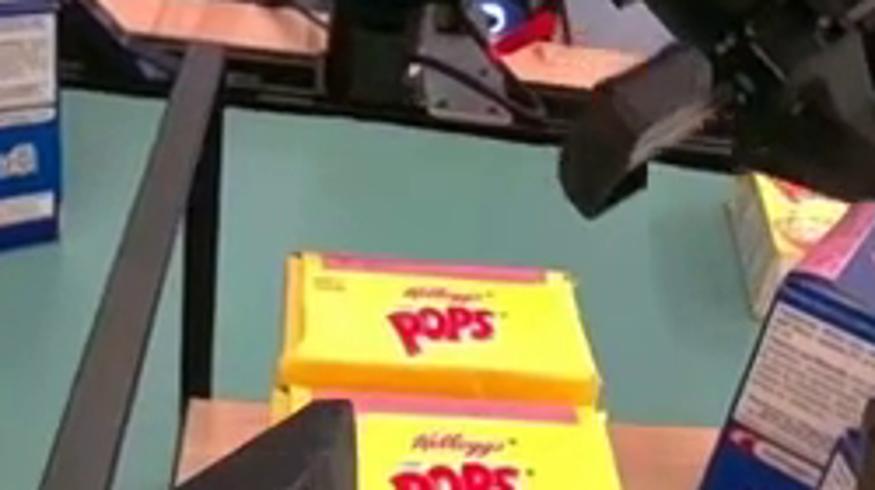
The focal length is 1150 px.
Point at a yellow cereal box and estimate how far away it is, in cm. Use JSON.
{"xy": [421, 327], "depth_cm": 25.6}
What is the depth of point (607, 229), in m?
0.632
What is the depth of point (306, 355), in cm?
24.4
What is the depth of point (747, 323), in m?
0.583
